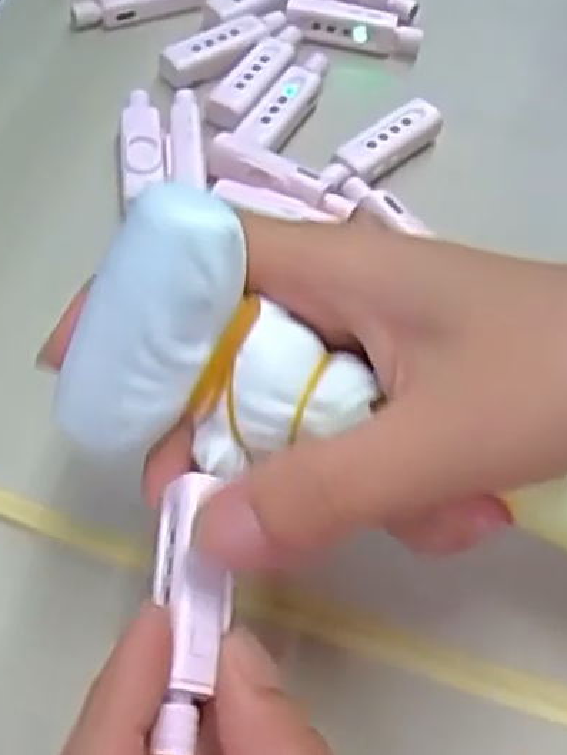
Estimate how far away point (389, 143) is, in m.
0.362
